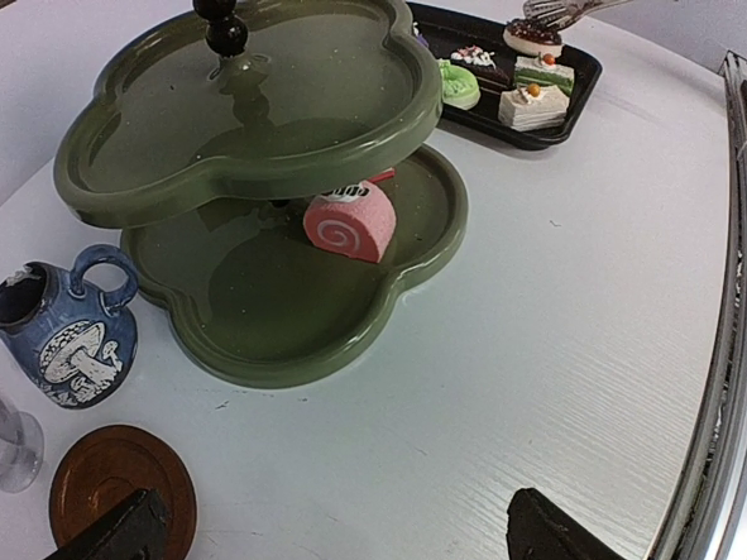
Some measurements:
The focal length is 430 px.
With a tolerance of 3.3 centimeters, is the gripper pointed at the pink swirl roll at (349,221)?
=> yes
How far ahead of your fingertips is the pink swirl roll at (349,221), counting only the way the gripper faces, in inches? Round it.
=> 8 inches
